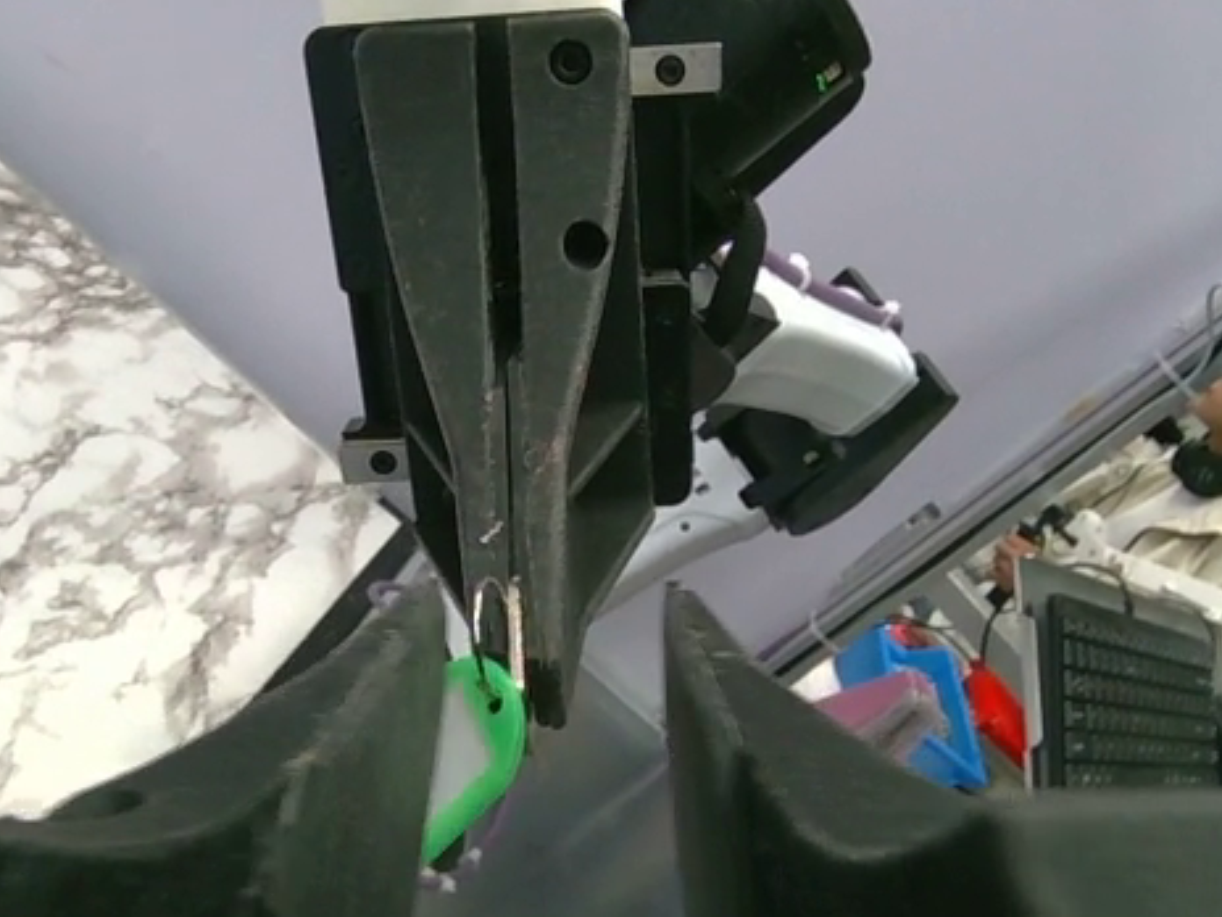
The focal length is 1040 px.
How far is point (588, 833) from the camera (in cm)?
79.7
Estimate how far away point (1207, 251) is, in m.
0.69
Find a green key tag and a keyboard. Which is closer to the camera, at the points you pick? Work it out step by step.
Green key tag: pixel (480, 736), depth ~ 14.3 cm
Keyboard: pixel (1125, 683), depth ~ 71.0 cm
Compare the depths: 14.3 < 71.0
Closer: green key tag
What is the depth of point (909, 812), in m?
0.07
